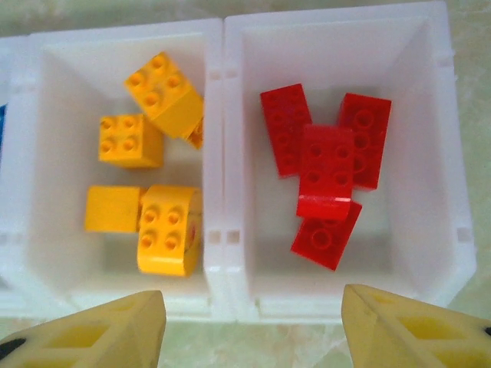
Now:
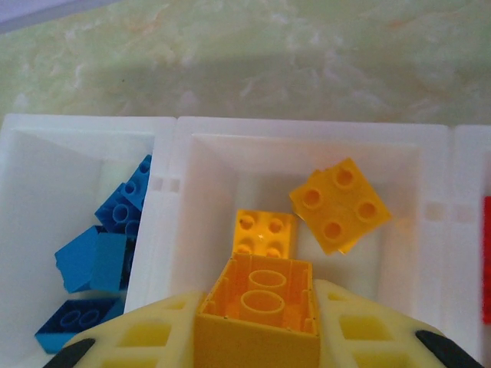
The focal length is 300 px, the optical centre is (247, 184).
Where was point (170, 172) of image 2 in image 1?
[27, 77]
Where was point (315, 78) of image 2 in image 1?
[170, 19]
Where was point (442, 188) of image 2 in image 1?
[218, 59]
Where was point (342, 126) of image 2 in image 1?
[153, 27]
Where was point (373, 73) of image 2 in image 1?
[214, 12]
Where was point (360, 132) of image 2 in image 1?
[165, 29]
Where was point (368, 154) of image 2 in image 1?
[178, 48]
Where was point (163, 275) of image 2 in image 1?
[27, 156]
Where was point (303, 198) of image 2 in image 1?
[130, 82]
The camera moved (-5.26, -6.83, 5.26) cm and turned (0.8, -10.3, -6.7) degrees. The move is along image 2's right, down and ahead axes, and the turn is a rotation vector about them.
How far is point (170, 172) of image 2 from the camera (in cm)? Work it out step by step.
In image 1: (27, 77)
Lens distortion: small
With the camera's turn undone = (27, 77) rotated by (-0.8, 10.3, 6.7) degrees = (113, 73)
Parallax in y = 73 - 172 = -99 px
Pixels from centre = 73 - 184 = -111 px
Depth = (focal length * move down - pixels from centre * move ahead) / parallax = (300 * (-6.83) - (-111) * 5.26) / (-99) = (-2049 - (-583.86)) / (-99) = -1465.14 / (-99) = 14.8 cm
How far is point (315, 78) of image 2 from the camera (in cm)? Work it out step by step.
In image 1: (170, 19)
Lens distortion: small
With the camera's turn undone = (170, 19) rotated by (-0.8, 10.3, 6.7) degrees = (244, 24)
Parallax in x = 244 - 315 = -71 px
Pixels from centre = 244 - 247 = -3 px
Depth = (focal length * move right - pixels from centre * move ahead) / parallax = (300 * (-5.26) - (-3) * 5.26) / (-71) = (-1578 - (-15.78)) / (-71) = -1562.22 / (-71) = 22.0 cm
